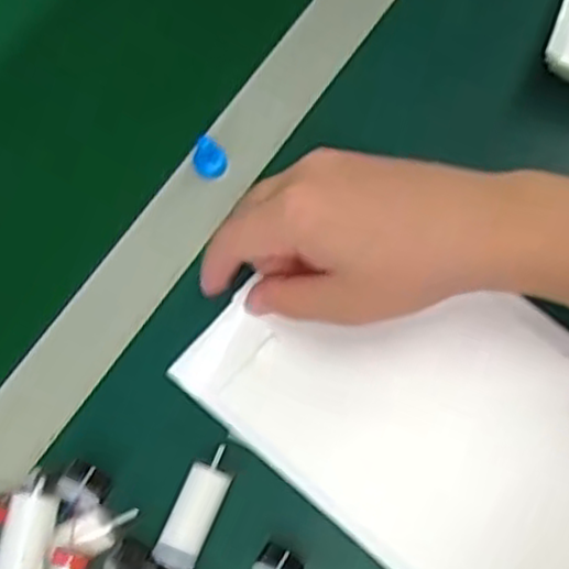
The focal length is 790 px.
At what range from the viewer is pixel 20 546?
1.135 ft

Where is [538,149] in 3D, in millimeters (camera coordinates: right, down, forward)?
(157, -82, 490)

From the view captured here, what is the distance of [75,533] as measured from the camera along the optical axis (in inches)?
14.17

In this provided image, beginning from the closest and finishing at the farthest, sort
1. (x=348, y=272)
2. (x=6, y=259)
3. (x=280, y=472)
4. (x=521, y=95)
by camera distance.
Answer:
(x=348, y=272) < (x=280, y=472) < (x=521, y=95) < (x=6, y=259)

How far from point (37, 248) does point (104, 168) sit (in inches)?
3.53

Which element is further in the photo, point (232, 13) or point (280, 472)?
point (232, 13)

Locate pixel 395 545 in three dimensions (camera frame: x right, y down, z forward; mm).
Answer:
(54, 126, 369)

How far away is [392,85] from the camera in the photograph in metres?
0.501

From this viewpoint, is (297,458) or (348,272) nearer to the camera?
(348,272)

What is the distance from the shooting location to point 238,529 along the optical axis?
0.381 meters

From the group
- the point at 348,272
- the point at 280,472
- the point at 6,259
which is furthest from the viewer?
the point at 6,259

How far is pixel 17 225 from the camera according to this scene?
656mm

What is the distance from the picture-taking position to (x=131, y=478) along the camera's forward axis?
1.283ft

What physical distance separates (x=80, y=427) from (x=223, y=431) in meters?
0.071

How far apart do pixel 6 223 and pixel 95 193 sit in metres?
0.078

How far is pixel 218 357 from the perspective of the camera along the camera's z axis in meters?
0.407

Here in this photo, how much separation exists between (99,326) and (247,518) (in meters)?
0.132

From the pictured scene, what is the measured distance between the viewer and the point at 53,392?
41.8 cm

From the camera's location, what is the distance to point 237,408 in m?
0.396

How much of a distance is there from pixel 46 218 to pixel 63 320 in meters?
0.264

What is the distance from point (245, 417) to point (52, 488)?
97 millimetres

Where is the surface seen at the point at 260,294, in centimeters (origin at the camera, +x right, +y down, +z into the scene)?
(-1.2, 0.6, 40.1)

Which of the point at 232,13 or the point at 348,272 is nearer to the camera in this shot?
the point at 348,272
